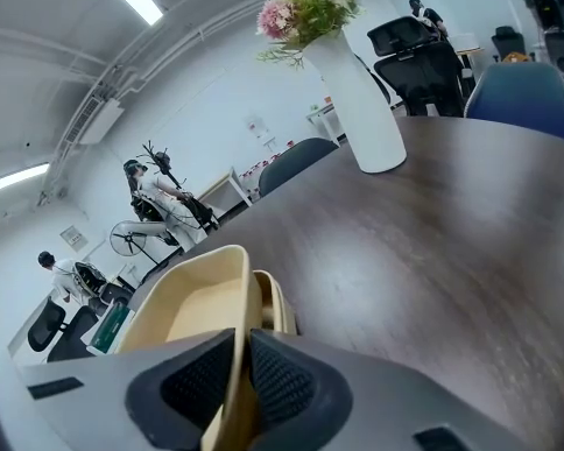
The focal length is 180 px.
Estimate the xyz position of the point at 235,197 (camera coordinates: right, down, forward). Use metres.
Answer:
(-0.838, -0.528, 3.169)

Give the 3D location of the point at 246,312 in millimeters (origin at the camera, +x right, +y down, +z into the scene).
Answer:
(-22, 57, 105)

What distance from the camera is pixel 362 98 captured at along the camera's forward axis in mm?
241

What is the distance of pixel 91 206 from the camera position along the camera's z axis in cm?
247.1

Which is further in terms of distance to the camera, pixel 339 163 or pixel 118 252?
pixel 118 252

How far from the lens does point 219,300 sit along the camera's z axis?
14.7 centimetres

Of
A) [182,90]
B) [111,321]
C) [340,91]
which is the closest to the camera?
[340,91]

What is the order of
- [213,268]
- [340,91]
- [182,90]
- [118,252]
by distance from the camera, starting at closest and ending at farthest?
[213,268] < [340,91] < [182,90] < [118,252]

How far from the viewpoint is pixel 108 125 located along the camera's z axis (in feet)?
6.353

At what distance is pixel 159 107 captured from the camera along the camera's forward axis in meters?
2.276

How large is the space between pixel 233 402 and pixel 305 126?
3.339m

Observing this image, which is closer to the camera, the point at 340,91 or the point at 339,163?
the point at 340,91

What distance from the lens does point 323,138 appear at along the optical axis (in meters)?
2.969

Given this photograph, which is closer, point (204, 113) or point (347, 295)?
point (347, 295)

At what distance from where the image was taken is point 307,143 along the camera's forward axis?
799 mm

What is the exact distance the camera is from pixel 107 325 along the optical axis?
0.281 m

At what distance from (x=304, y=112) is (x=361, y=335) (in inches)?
130.95

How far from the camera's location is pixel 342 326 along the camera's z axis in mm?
143

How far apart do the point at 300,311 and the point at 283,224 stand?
18.9 cm

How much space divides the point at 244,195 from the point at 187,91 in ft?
6.845

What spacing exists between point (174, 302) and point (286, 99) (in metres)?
3.317

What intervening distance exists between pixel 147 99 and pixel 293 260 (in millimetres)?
3726

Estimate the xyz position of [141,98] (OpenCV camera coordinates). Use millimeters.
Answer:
(-2291, -2316, 2125)
